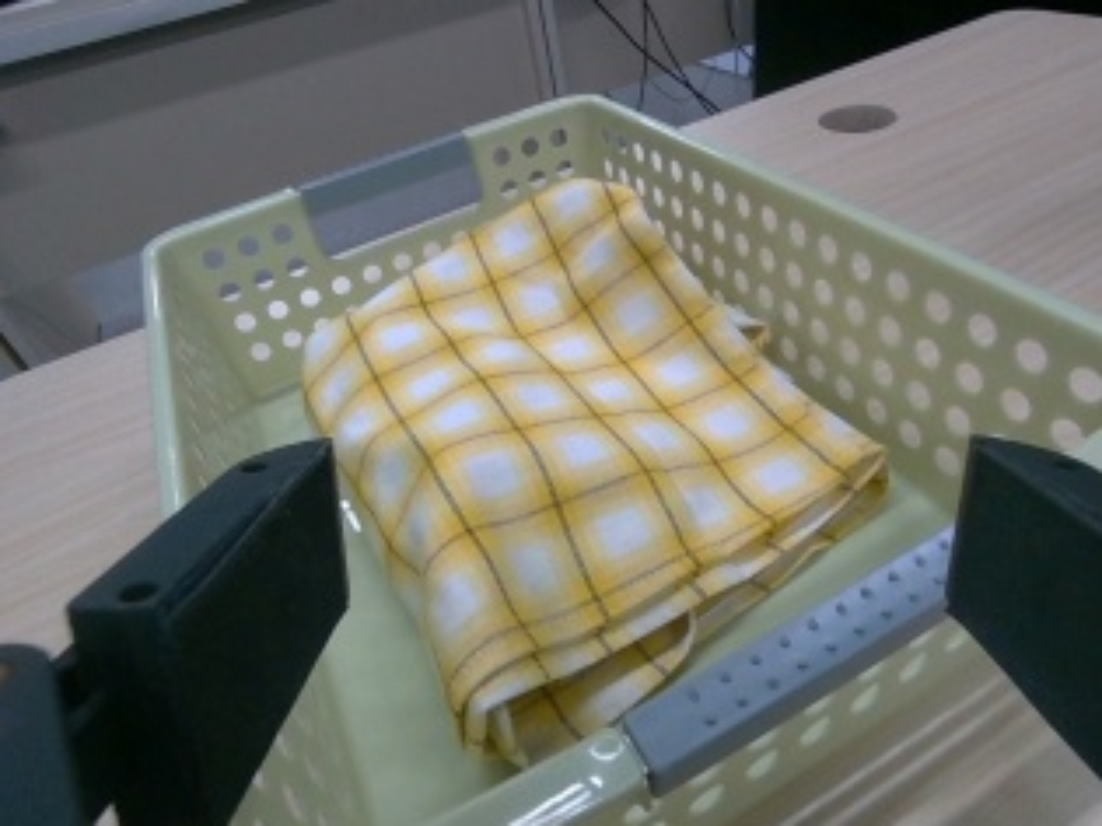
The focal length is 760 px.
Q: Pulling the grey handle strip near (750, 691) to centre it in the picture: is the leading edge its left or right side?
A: left
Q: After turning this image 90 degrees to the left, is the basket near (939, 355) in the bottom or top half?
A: top
